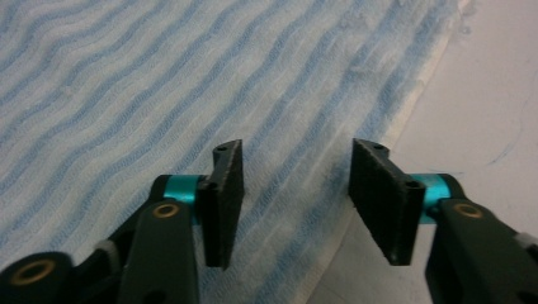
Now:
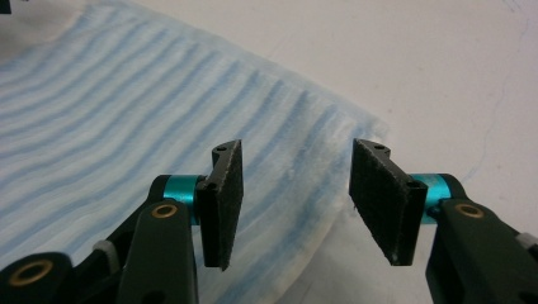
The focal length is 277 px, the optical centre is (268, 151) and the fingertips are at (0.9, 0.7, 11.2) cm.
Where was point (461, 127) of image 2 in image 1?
[495, 97]
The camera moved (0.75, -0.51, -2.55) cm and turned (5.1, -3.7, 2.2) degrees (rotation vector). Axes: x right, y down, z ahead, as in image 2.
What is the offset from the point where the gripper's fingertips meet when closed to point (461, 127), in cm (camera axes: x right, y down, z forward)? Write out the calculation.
Same point in image 1: (495, 97)
Lens distortion: small
With the camera's turn undone = (495, 97) rotated by (-5.1, 3.7, -2.2) degrees = (521, 111)
Parallax in x = 521 - 461 = 60 px
Pixels from centre = 521 - 268 = 253 px
Depth = (focal length * move right - pixels from centre * move ahead) / parallax = (277 * 0.75 - 253 * (-2.55)) / 60 = (207.75 - (-645.15)) / 60 = 852.9 / 60 = 14.2 cm
Right of the camera = (x - centre x) * depth / focal length = (461 - 268) * 14.2 / 277 = 9.9 cm
Down from the camera = (y - centre y) * depth / focal length = (127 - 151) * 14.2 / 277 = -1.2 cm
From the fingertips = (right, down, depth) - fingertips = (9.9, -1.2, 14.2) - (0.9, 0.7, 11.2) = (9.0, -1.9, 3.0) cm
Would the fingertips close on that exact spot? no
